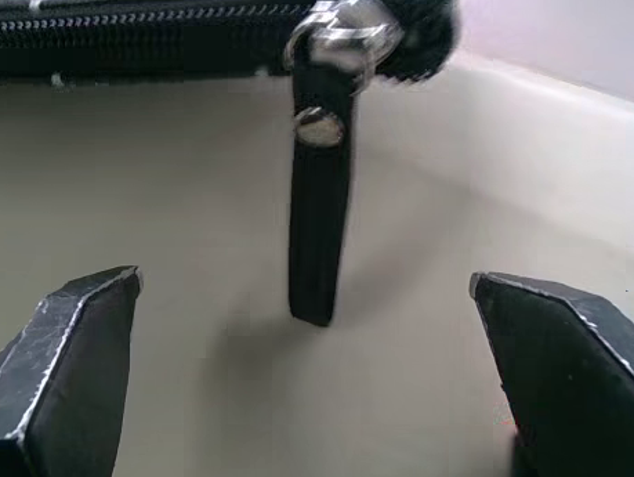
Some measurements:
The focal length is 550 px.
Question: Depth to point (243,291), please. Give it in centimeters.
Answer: 12.4 centimeters

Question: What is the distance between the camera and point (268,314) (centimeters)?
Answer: 12.3 centimeters

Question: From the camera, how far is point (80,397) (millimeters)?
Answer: 65 millimeters

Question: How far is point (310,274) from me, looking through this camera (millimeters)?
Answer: 112 millimeters

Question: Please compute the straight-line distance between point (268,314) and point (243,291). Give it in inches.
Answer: 0.3 inches

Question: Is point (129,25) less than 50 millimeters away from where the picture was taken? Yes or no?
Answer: no

